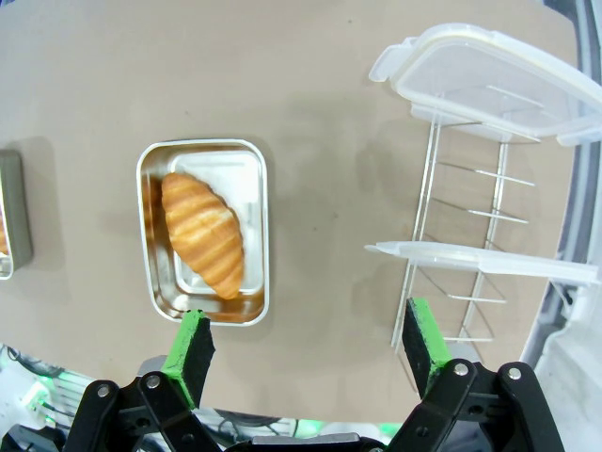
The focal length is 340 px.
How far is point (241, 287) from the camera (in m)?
0.388
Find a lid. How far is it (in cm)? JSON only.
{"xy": [471, 75], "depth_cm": 22.3}
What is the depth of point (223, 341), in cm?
40.9
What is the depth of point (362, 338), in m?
0.401
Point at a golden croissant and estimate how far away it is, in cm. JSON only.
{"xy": [203, 228], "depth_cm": 32.6}
